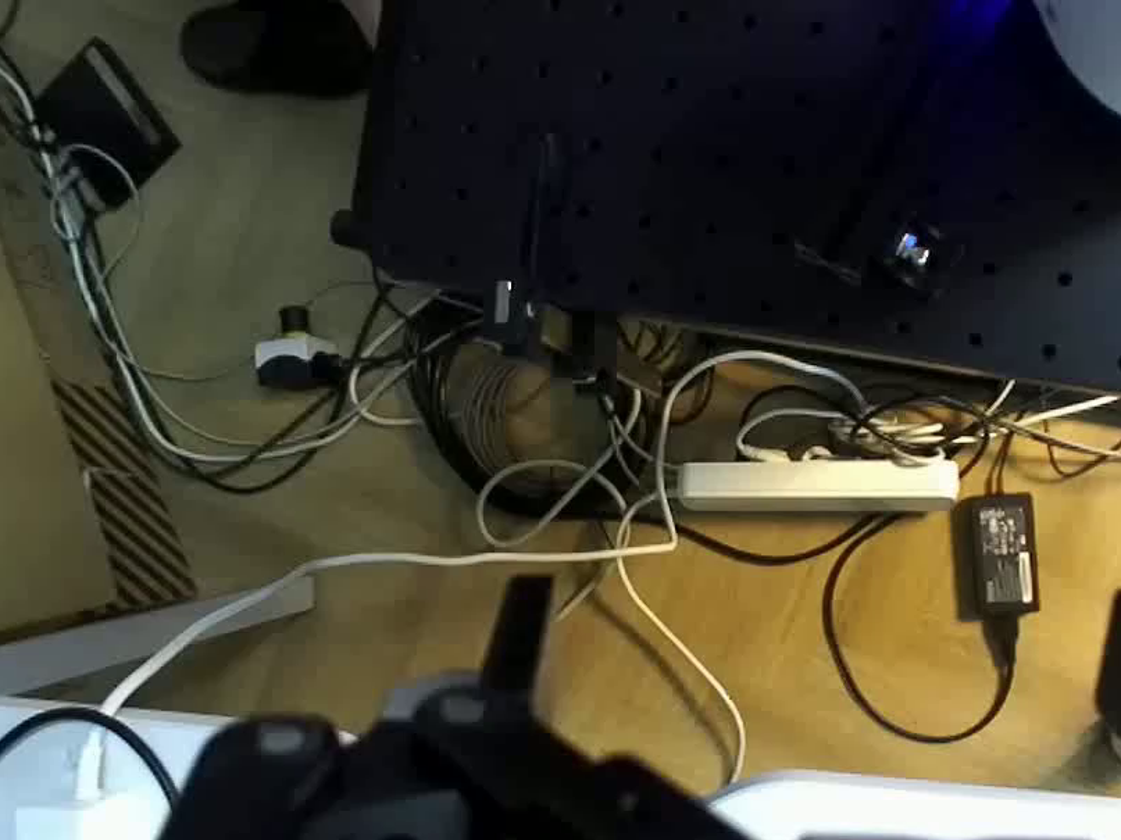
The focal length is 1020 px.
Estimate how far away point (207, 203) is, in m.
1.365
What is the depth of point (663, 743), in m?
1.221
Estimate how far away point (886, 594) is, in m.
1.162
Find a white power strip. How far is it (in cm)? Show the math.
Location: (766, 488)
Edges: (679, 485), (957, 485)
Size in pixels = 957 - 679 = 278 px
Real size: about 29.8 cm
Depth = focal length * real size / size in pixels = 1020 * 29.8 / 278 = 109.3 cm
